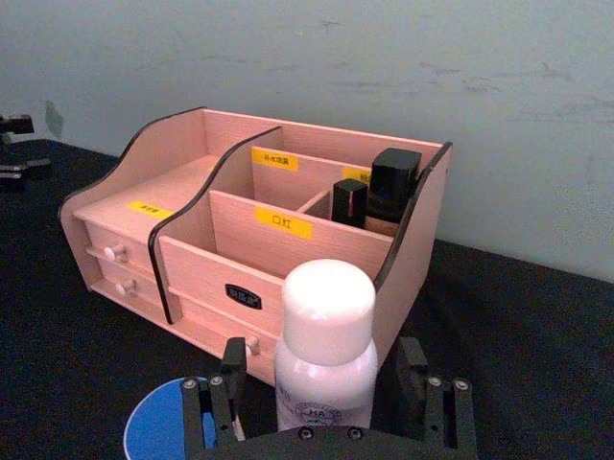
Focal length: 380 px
**Where in the image do you see a blocky square cap, and how far from the camera (in inches)?**
393,187, 10 inches

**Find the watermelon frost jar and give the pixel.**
The camera can't see the watermelon frost jar from here.

**Find the white bottle. Give the pixel, then the depth in inches.**
325,335, 5 inches

**Locate the tiered storage box and estimate the distance from the camera (inches).**
145,183, 15 inches

